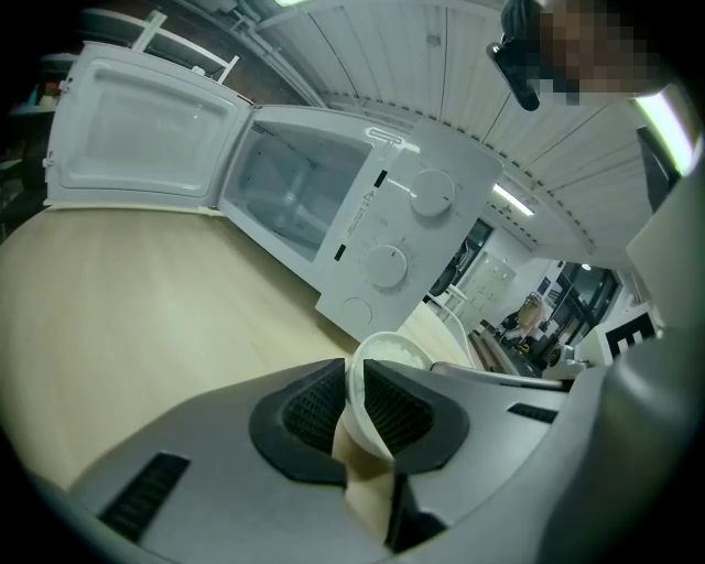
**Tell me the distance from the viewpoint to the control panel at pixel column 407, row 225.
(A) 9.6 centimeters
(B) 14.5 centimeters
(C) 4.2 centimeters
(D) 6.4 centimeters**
(B) 14.5 centimeters

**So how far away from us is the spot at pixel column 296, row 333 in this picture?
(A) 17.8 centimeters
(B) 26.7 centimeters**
(A) 17.8 centimeters

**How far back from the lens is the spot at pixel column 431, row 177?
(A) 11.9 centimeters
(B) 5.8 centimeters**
(A) 11.9 centimeters

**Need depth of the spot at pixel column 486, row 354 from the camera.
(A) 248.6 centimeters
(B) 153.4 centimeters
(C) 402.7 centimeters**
(A) 248.6 centimeters

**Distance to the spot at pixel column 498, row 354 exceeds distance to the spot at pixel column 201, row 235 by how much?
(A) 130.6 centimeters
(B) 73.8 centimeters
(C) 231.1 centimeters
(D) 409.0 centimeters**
(C) 231.1 centimeters

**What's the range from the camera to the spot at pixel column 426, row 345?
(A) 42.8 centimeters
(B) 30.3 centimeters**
(B) 30.3 centimeters

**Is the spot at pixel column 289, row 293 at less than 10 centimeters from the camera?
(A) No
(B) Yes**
(A) No

